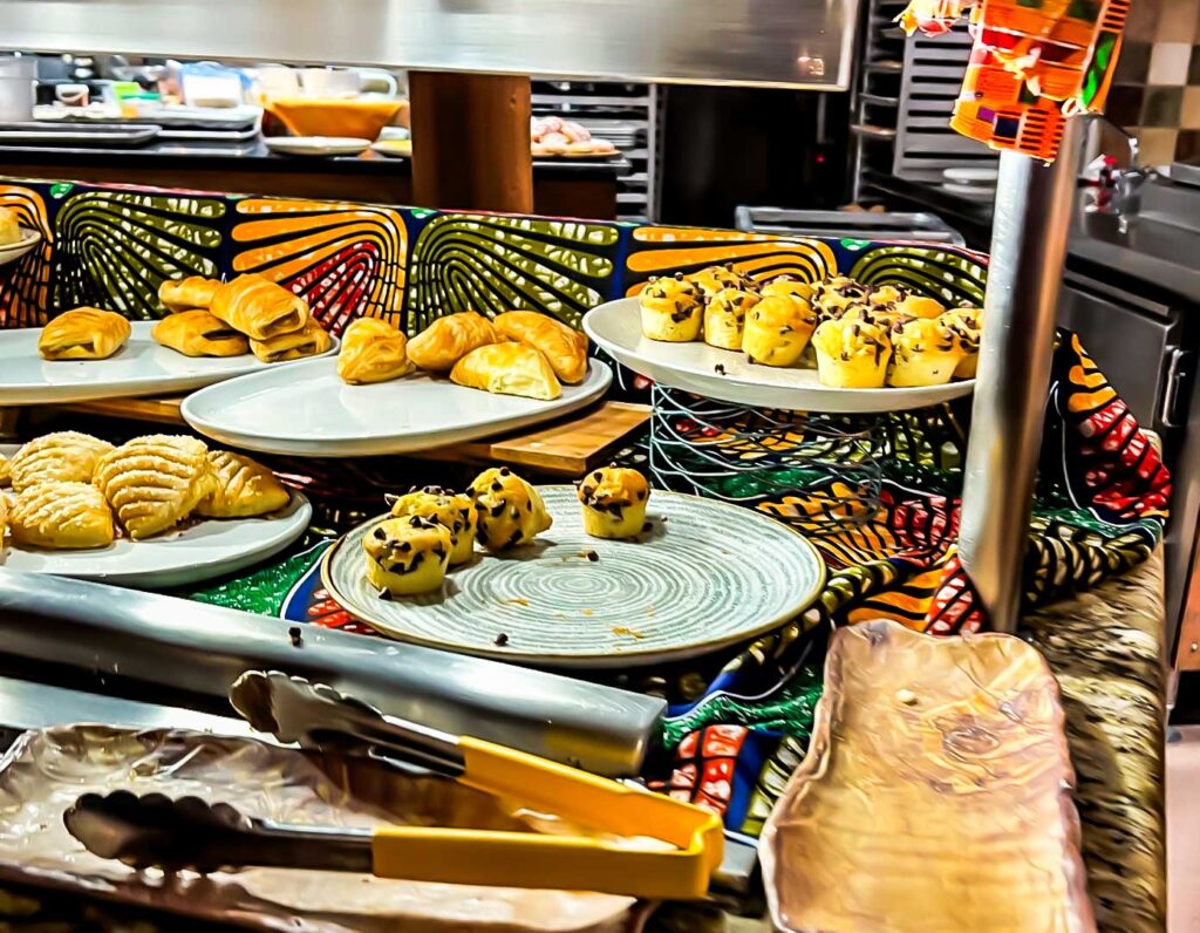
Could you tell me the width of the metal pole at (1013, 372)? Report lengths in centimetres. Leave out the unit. 3.5
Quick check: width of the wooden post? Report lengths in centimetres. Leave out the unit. 12.3
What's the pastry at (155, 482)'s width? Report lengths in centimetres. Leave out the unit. 6.6
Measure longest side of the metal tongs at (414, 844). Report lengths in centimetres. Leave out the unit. 27.1
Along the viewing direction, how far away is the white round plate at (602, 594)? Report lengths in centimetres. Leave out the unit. 98.3
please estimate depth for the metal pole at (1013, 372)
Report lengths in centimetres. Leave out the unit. 89.2
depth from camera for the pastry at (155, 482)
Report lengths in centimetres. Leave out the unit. 105.6
